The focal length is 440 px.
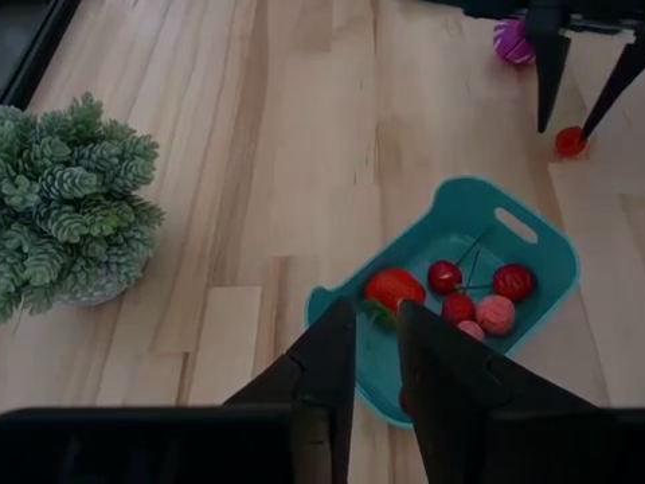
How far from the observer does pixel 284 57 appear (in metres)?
0.47

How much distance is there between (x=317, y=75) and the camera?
0.45 meters

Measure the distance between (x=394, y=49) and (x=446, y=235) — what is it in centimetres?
23.5

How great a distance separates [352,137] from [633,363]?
275 mm

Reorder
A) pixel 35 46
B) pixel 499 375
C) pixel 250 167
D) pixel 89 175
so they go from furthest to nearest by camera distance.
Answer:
1. pixel 35 46
2. pixel 250 167
3. pixel 89 175
4. pixel 499 375

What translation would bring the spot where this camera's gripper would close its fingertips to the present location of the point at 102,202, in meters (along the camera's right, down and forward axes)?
(-0.147, -0.044, 0.159)

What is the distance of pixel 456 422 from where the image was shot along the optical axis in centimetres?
6.8

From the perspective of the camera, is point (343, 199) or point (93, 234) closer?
point (93, 234)

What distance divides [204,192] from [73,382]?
17.8 centimetres

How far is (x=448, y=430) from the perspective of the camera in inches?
2.81

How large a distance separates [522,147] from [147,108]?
1.207ft

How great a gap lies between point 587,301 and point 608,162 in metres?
0.13

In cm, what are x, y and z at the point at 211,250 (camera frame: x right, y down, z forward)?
(-9.0, 0.7, 35.5)

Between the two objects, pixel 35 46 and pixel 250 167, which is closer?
pixel 250 167

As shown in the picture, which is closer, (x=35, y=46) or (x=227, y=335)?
(x=227, y=335)

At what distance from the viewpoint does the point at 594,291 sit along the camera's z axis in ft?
0.97

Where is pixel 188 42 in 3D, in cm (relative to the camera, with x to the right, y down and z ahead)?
(-15.4, -23.0, 50.6)

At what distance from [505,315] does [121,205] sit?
0.26 m

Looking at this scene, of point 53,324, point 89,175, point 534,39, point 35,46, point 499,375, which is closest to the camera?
point 499,375

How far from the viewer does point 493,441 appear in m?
0.06

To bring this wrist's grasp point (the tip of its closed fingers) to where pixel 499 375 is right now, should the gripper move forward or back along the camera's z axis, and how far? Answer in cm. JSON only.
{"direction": "back", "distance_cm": 4.3}

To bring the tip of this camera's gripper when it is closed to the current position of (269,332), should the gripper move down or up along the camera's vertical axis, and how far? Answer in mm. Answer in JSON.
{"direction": "down", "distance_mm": 45}

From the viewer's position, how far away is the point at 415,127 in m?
0.39

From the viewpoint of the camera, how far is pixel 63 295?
10.86 inches

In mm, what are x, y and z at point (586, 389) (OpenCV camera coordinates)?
(166, 92, 266)

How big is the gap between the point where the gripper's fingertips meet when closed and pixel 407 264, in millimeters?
214

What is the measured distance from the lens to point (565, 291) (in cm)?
25.1
